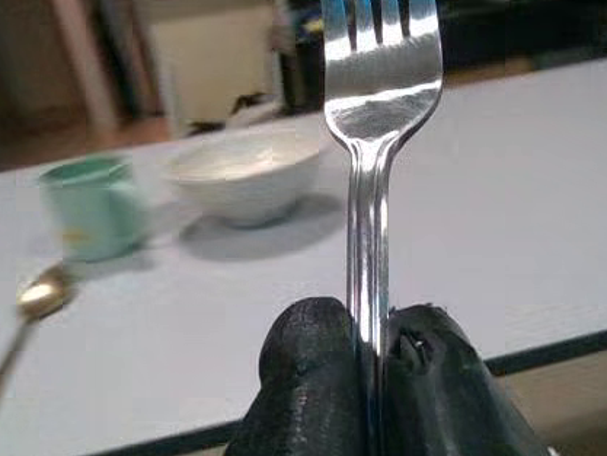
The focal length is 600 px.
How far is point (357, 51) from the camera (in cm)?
12.7
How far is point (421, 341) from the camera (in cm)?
7.9
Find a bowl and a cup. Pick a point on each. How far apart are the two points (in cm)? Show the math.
Bowl: at (246, 178), depth ≈ 48.8 cm
Cup: at (101, 211), depth ≈ 50.8 cm
Gap across the image ≈ 12.9 cm
Depth gap = 50.8 - 48.8 = 2.0 cm
Distance = √(gap across the image² + depth gap²) = √(12.9² + 2.0²) = 13.1 cm
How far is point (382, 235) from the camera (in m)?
0.11
